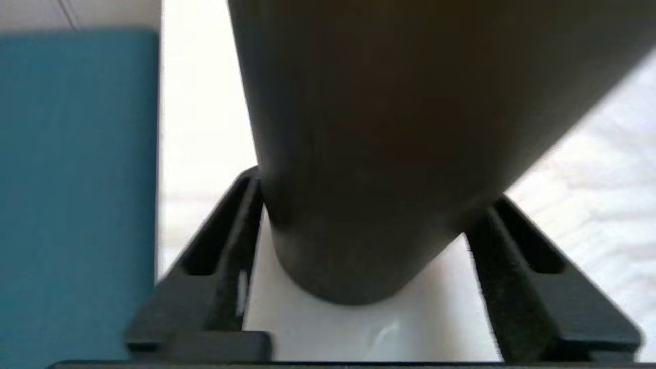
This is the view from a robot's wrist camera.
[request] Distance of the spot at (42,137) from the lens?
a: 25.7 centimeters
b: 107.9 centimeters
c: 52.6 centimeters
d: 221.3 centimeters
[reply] c
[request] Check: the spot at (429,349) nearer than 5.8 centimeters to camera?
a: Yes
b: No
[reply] b
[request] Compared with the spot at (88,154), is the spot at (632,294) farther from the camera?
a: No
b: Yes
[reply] a
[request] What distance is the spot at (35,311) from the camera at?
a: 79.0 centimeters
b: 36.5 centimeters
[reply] b
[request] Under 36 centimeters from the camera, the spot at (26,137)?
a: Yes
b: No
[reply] b
